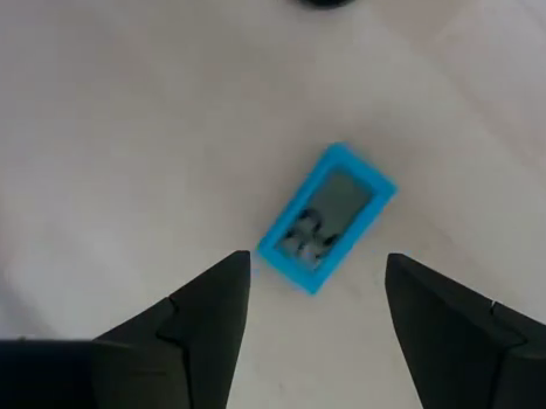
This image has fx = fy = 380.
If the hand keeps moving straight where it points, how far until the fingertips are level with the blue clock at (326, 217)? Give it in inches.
2.4

